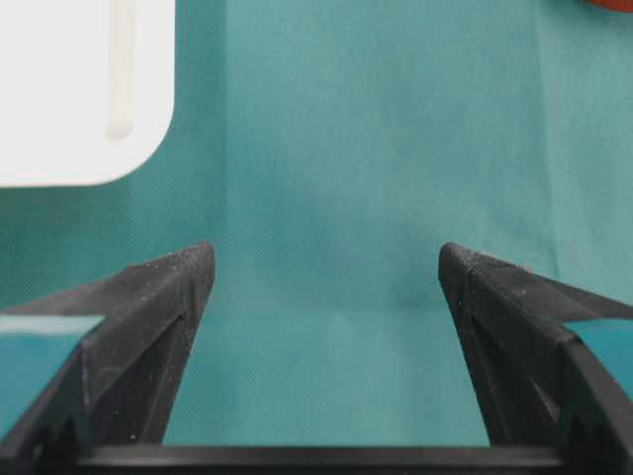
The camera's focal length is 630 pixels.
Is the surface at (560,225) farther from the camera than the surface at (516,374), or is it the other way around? the surface at (560,225)
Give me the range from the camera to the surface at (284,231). 264 mm
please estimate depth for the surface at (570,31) 272 mm
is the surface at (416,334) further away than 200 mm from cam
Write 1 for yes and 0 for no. 1
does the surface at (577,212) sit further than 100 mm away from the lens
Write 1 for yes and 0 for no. 1
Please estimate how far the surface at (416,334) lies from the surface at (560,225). 75 mm
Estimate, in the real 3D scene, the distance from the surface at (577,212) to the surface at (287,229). 121 mm
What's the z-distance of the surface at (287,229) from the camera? 264 mm
